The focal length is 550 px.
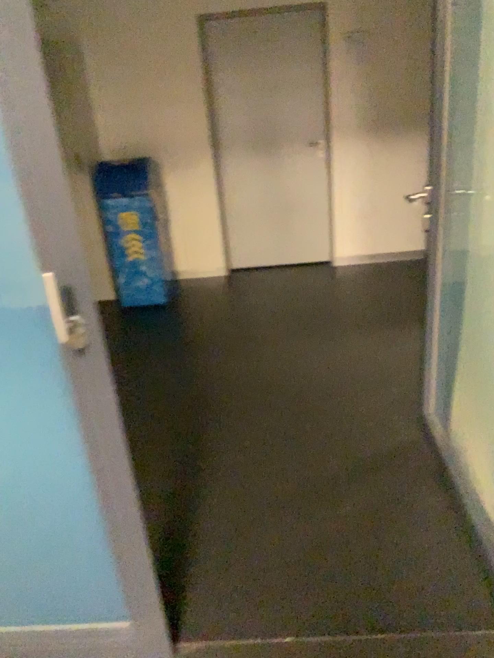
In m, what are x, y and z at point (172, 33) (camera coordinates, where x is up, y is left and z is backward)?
(2.20, 0.56, -4.20)

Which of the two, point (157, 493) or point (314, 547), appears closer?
point (314, 547)

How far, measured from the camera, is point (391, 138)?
442 centimetres

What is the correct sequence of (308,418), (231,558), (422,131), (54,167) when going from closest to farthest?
(54,167), (231,558), (308,418), (422,131)

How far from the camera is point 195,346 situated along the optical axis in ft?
11.6

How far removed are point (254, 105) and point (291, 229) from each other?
1067 millimetres

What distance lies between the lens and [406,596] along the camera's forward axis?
1.64m

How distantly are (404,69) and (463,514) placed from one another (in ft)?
11.5

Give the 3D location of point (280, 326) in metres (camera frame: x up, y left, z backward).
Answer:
(-0.03, -0.23, -3.70)

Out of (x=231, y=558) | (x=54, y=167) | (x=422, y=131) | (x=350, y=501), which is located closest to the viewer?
(x=54, y=167)

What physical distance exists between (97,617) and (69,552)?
13.2 inches

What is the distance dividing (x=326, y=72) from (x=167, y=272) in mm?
2093

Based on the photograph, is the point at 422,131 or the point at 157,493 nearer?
the point at 157,493

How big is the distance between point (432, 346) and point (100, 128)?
3347 mm

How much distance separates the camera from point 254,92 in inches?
175

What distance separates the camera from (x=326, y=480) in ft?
7.19

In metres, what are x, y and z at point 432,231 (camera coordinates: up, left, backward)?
(0.33, -0.68, -2.00)

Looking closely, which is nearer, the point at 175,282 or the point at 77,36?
the point at 77,36

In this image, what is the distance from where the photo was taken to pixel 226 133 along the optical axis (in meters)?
4.56

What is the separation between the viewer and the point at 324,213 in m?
4.78

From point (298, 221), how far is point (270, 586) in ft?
11.8

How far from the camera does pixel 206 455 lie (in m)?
2.43

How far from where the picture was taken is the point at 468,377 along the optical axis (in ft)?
6.46
